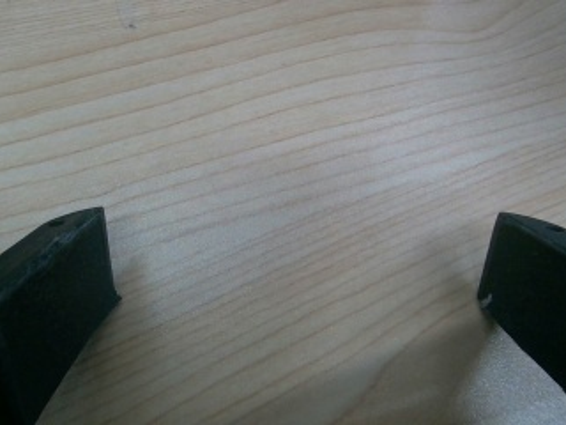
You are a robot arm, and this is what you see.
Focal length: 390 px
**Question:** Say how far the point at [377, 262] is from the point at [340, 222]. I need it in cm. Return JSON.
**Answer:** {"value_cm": 1.5}

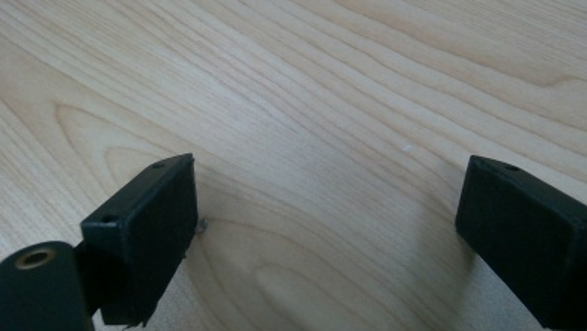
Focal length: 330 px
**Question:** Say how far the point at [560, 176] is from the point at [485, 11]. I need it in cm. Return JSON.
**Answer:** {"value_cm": 8.2}

